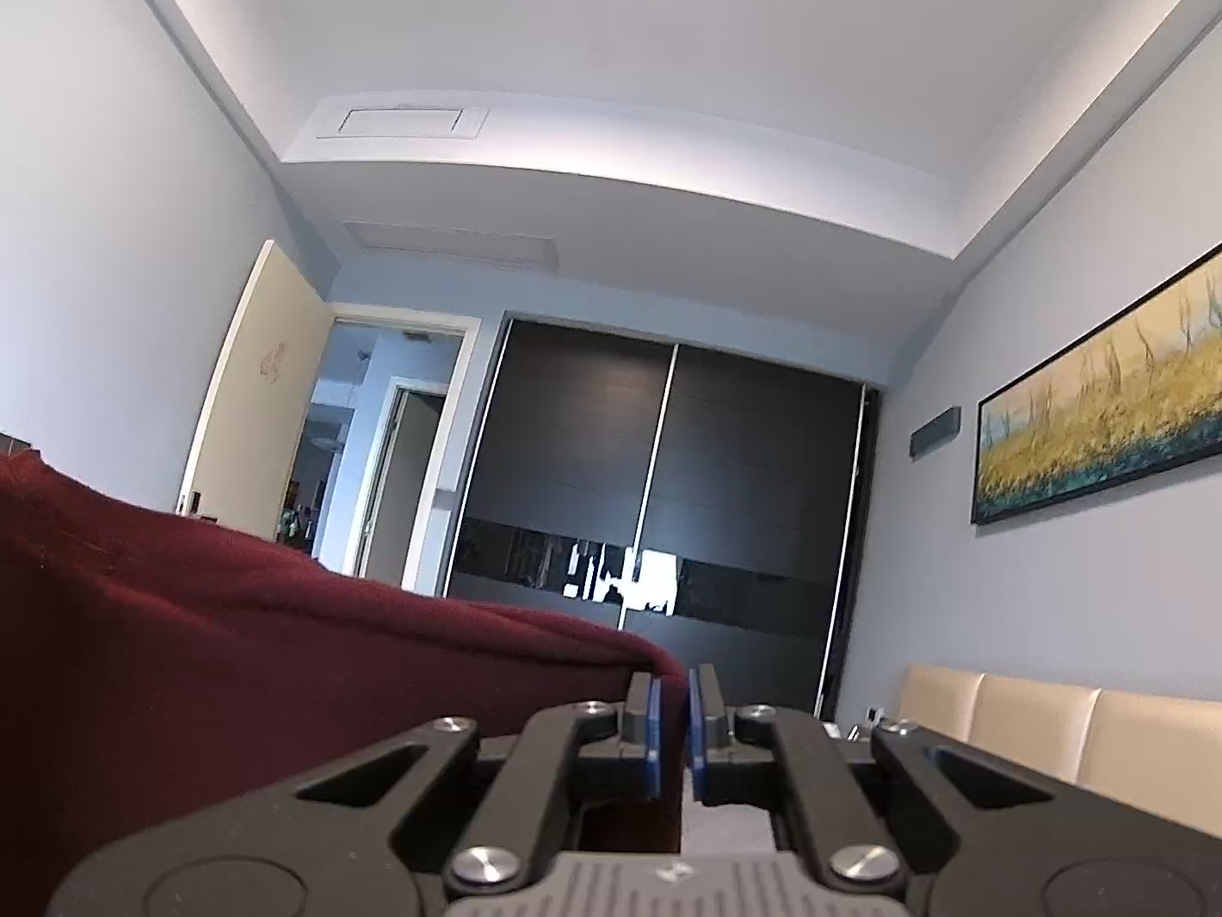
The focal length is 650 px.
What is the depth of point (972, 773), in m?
0.077
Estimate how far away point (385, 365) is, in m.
3.792
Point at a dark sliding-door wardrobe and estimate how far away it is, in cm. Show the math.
Pixel: (671, 493)
Edge pixels: (471, 472), (858, 556)
Size in the image = sqrt((858 - 471)**2 + (556 - 472)**2) = 396 px
Actual size ~ 178.2 cm
Depth = focal length * actual size / size in the image = 650 * 178.2 / 396 = 292.5 cm
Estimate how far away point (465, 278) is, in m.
2.795
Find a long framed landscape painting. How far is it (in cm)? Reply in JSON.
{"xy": [1092, 427], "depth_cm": 130.0}
